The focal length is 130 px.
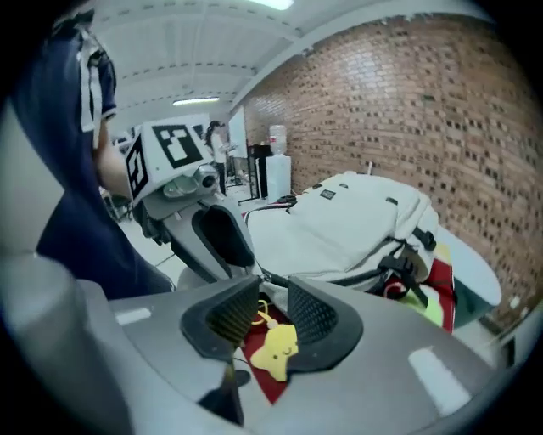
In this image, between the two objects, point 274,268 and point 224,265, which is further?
point 274,268

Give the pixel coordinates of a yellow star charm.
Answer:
(276, 347)

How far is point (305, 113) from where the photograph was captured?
57.24 inches

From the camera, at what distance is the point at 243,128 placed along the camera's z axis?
1.863m

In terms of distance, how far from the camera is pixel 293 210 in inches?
14.62

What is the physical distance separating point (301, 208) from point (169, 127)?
1.078 ft

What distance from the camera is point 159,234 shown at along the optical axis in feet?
0.370

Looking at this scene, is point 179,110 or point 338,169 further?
point 179,110

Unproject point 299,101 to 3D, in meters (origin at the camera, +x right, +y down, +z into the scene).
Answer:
(0.338, -1.582, 1.456)

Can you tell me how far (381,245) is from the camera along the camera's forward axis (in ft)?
0.559

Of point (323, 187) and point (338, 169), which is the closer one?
point (323, 187)

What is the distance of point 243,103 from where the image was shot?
9.090 feet

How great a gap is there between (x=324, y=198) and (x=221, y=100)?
202.55 inches

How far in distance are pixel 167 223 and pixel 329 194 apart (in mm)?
360

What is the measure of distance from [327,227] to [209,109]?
525.4 centimetres

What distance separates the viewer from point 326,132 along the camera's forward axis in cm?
133.1

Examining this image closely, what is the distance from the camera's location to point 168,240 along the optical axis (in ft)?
0.360

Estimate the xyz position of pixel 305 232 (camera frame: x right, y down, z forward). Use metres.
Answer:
(0.061, 0.039, 0.250)
